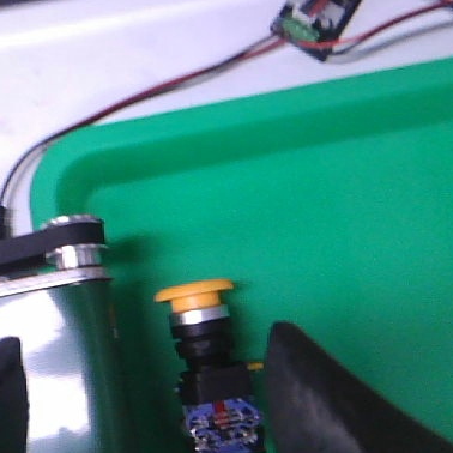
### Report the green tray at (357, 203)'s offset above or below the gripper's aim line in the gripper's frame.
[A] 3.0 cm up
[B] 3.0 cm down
[B]

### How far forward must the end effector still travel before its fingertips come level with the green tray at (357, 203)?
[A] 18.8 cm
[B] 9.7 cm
[A]

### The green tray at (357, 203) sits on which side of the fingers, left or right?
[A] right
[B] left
[A]

